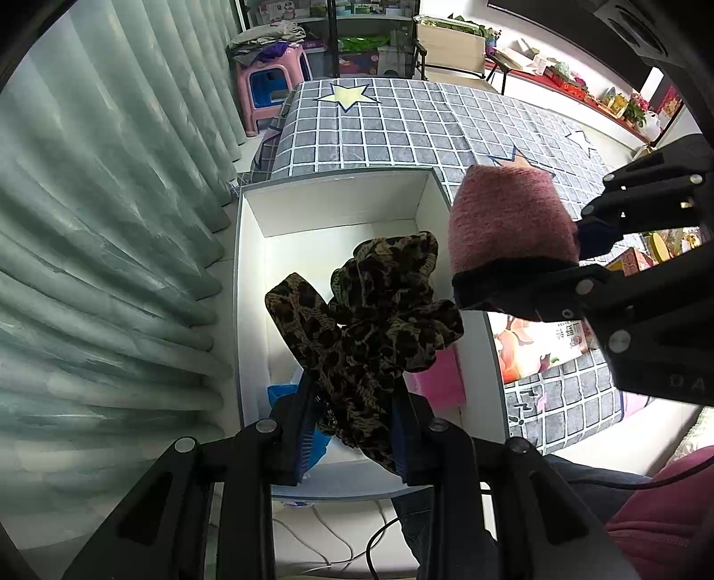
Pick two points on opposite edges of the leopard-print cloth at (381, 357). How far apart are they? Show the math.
Real size ≈ 6.2 cm
Opposite edges: (312, 386), (462, 325)
Size in the image = √((462 - 312)² + (386 - 325)²) = 162 px
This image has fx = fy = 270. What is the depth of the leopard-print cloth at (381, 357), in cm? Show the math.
Distance from the camera = focal length × real size / size in the image = 270 × 6.2 / 162 = 10.3 cm
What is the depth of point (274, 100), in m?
1.05
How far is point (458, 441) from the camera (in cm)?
6.6
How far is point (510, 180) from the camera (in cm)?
8.0
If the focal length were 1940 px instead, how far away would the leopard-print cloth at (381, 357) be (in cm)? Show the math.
Distance from the camera = focal length × real size / size in the image = 1940 × 6.2 / 162 = 74.2 cm
